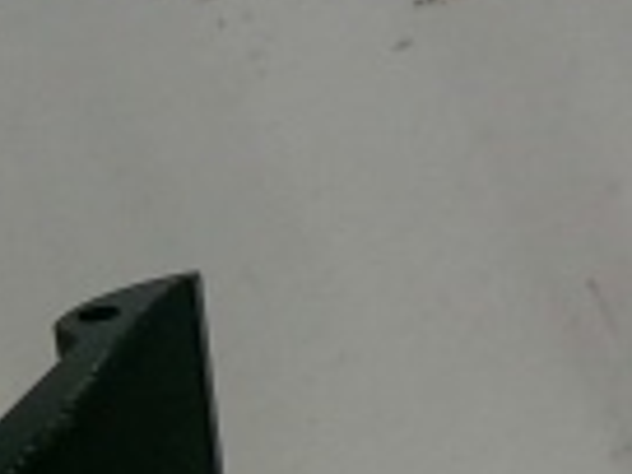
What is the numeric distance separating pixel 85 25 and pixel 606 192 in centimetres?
15.3

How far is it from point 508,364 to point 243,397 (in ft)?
0.24

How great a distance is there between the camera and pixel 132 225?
0.29 metres

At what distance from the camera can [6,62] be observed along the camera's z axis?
306mm

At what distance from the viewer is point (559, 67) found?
27.3cm

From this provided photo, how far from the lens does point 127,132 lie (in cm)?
29.6

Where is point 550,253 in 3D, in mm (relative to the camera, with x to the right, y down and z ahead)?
(64, 4, 268)

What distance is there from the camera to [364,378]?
0.28 meters

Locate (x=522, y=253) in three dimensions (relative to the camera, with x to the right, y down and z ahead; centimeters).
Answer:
(5.6, 0.4, 27.0)

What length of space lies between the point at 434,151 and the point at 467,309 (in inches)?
1.75

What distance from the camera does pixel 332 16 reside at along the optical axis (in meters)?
0.29

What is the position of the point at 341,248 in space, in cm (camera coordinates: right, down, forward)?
(0.8, 0.3, 28.0)

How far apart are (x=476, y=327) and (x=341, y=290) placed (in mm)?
38

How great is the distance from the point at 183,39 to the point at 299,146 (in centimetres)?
4.5

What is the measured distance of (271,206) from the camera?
28.5 centimetres

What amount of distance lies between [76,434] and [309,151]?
21.1 cm

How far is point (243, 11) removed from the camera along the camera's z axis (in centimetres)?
29.3

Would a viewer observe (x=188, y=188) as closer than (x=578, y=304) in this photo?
No

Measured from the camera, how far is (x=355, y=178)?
282mm
